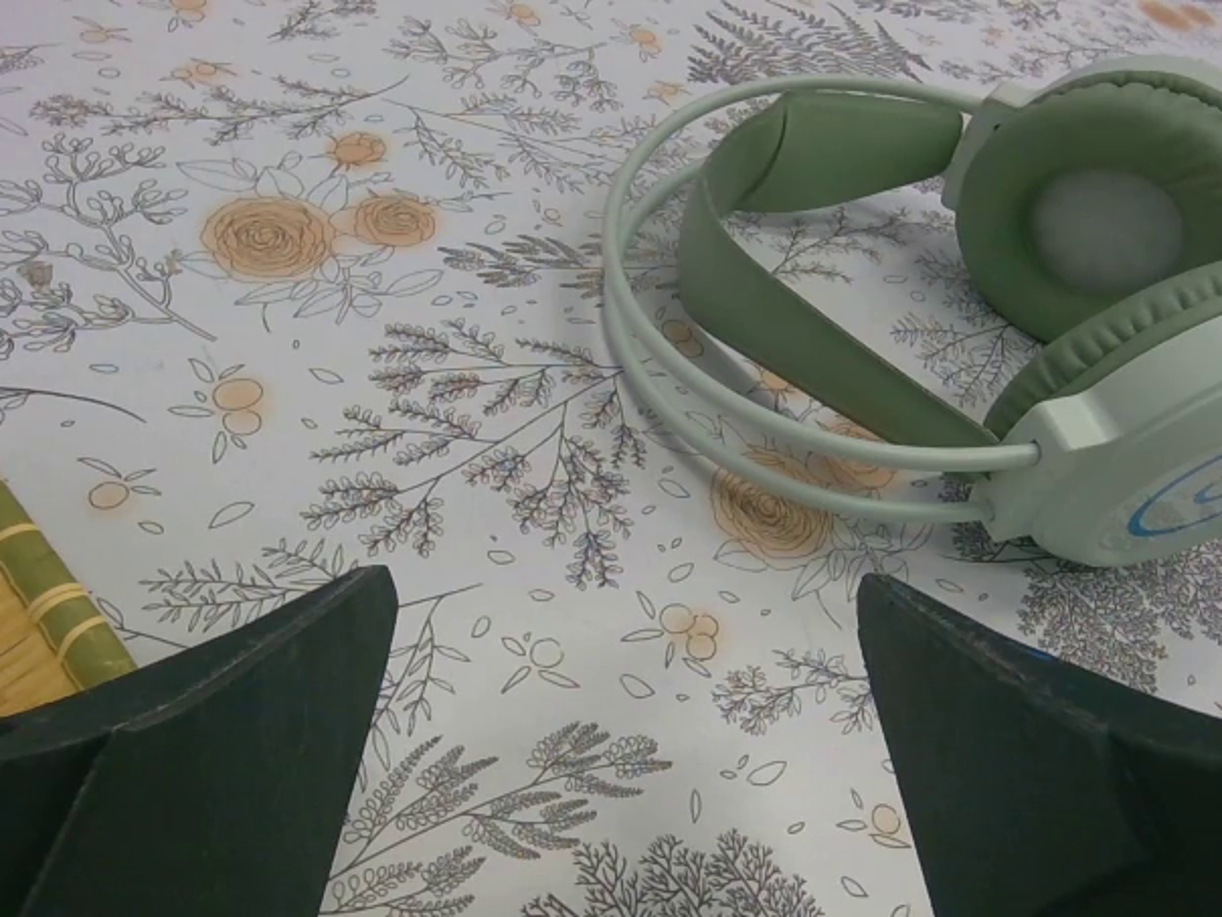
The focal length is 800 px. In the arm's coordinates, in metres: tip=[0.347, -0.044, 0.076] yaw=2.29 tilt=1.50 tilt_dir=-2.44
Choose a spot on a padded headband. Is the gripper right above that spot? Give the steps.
Padded headband: at (864, 142)
Going straight down, the gripper lands at: (572, 700)
Offset right in the image ≈ 0.093 m
Offset up in the image ≈ 0.206 m
Image right, in the arm's axes = (cos(yaw), sin(yaw)) = (cos(2.29), sin(2.29)) = (-0.659, 0.752)
Image up, in the arm's axes = (-sin(yaw), cos(yaw)) = (-0.752, -0.659)
Move = offset right × image right + offset up × image up = 0.093 × (-0.659, 0.752) + 0.206 × (-0.752, -0.659) = (-0.216, -0.066) m
Target = tip + move = (0.347, -0.044) + (-0.216, -0.066) = (0.131, -0.110) m
Distance to move = √((-0.216)² + (-0.066)²) = 0.226 m
Lined up (within 0.02 m)? 0.226 ≥ 0.02, so no
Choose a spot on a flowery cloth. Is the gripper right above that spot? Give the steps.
Flowery cloth: at (304, 349)
Going straight down, the gripper lands at: (572, 700)
Offset right in the image ≈ -0.086 m
Offset up in the image ≈ 0.099 m
Image right, in the arm's axes = (cos(yaw), sin(yaw)) = (cos(2.29), sin(2.29)) = (-0.659, 0.752)
Image up, in the arm's axes = (-sin(yaw), cos(yaw)) = (-0.752, -0.659)
Move = offset right × image right + offset up × image up = -0.086 × (-0.659, 0.752) + 0.099 × (-0.752, -0.659) = (-0.018, -0.130) m
Target = tip + move = (0.347, -0.044) + (-0.018, -0.130) = (0.329, -0.174) m
Distance to move = √((-0.018)² + (-0.130)²) = 0.131 m
Lined up (within 0.02 m)? 0.131 ≥ 0.02, so no
